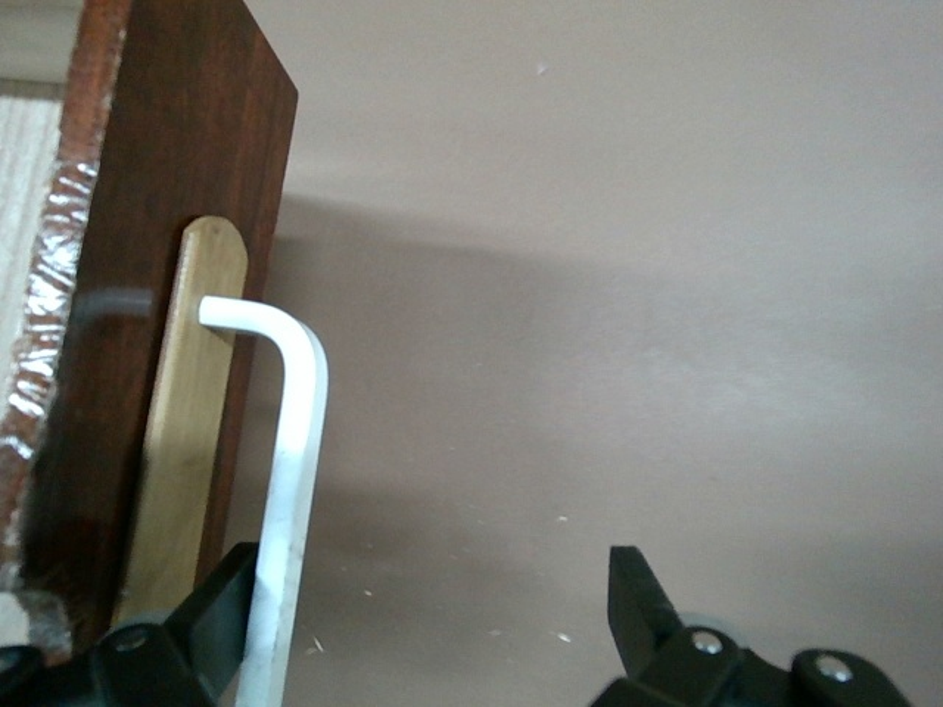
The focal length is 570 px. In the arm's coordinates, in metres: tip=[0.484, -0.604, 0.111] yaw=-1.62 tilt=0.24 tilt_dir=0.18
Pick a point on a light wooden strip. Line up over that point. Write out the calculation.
Light wooden strip: pixel (184, 427)
Spot straight below the gripper: (470, 519)
Offset right in the picture ≈ -0.065 m
Offset up in the picture ≈ 0.043 m
Picture right, in the arm's axes = (cos(yaw), sin(yaw)) = (cos(-1.62), sin(-1.62)) = (-0.049, -0.999)
Picture up, in the arm's axes = (-sin(yaw), cos(yaw)) = (0.999, -0.049)
Move = offset right * picture right + offset up * picture up = -0.065 * (-0.049, -0.999) + 0.043 * (0.999, -0.049) = (0.046, 0.063) m
Goal = tip + move = (0.484, -0.604) + (0.046, 0.063) = (0.530, -0.541) m
Distance to move = sqrt(0.046^2 + 0.063^2) = 0.078 m
Lined up to begin with (within 0.02 m)? 0.078 >= 0.02, so no
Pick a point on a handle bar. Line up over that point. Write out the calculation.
Handle bar: pixel (288, 488)
Spot straight below the gripper: (470, 519)
Offset right in the picture ≈ -0.033 m
Offset up in the picture ≈ 0.027 m
Picture right, in the arm's axes = (cos(yaw), sin(yaw)) = (cos(-1.62), sin(-1.62)) = (-0.049, -0.999)
Picture up, in the arm's axes = (-sin(yaw), cos(yaw)) = (0.999, -0.049)
Move = offset right * picture right + offset up * picture up = -0.033 * (-0.049, -0.999) + 0.027 * (0.999, -0.049) = (0.029, 0.032) m
Goal = tip + move = (0.484, -0.604) + (0.029, 0.032) = (0.513, -0.572) m
Distance to move = sqrt(0.029^2 + 0.032^2) = 0.043 m
Lined up to begin with (within 0.02 m)? 0.043 >= 0.02, so no
